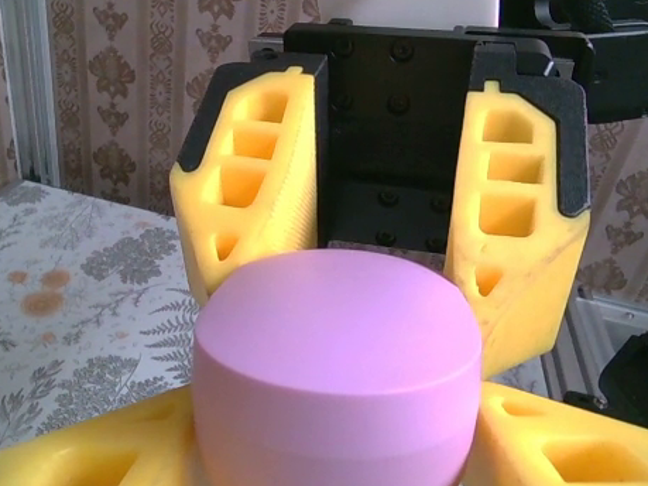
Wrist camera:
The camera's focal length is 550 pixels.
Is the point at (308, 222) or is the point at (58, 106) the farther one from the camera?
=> The point at (58, 106)
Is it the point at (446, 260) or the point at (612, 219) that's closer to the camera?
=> The point at (446, 260)
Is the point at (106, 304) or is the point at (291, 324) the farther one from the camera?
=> The point at (106, 304)
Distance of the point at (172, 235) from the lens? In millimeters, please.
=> 713mm
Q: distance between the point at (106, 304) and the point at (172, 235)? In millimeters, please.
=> 151mm
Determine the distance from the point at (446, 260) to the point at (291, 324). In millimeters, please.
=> 44mm
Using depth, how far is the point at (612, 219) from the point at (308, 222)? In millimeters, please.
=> 670mm
